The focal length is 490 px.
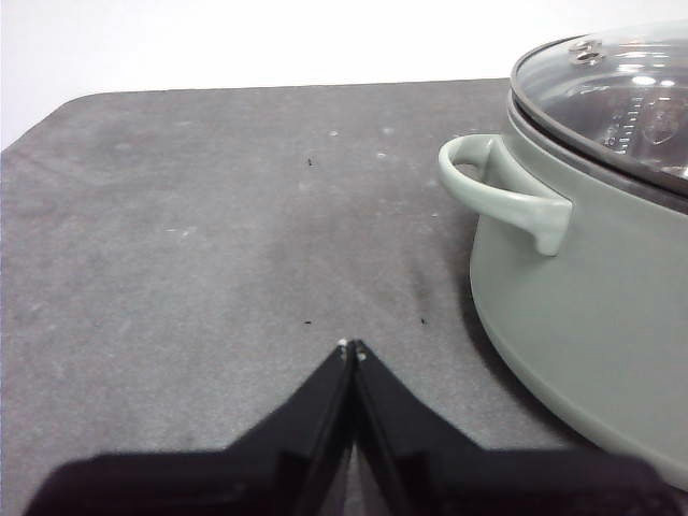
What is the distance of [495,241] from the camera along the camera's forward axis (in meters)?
0.24

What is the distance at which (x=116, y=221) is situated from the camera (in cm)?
41.4

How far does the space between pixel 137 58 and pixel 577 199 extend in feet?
2.28

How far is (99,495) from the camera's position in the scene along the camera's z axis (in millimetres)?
52

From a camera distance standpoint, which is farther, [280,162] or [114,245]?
[280,162]

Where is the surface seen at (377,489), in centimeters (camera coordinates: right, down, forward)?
(0.5, 4.2, 8.9)

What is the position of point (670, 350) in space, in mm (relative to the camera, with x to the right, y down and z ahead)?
(110, 32, 169)

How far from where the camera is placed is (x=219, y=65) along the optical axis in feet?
2.33

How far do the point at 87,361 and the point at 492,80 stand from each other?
65.4cm

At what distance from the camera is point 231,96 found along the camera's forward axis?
692mm

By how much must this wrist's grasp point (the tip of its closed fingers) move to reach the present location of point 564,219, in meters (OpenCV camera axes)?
(0.081, -0.042, 0.053)

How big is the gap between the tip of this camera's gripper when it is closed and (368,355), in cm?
1.6

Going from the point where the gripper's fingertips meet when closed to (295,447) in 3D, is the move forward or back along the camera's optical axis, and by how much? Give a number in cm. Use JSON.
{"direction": "back", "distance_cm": 5.4}

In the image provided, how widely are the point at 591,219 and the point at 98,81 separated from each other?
2.413ft

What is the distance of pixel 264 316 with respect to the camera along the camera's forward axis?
1.031 feet

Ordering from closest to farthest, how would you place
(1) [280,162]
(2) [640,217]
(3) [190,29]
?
(2) [640,217] → (1) [280,162] → (3) [190,29]

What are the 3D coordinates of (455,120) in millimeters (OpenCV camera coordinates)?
(126, -168, 595)

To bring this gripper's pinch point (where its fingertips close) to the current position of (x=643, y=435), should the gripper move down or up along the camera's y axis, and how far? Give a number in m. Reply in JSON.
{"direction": "down", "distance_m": 0.042}

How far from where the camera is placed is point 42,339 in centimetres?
29.9

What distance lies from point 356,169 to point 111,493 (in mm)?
456

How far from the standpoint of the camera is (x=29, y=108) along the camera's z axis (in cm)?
71.3

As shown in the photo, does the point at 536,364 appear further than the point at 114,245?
No

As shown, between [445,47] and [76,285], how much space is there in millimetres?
602

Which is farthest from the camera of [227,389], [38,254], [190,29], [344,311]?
[190,29]

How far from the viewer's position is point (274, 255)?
37.1 centimetres

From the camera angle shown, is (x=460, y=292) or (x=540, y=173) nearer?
(x=540, y=173)

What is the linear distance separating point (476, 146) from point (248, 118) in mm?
440
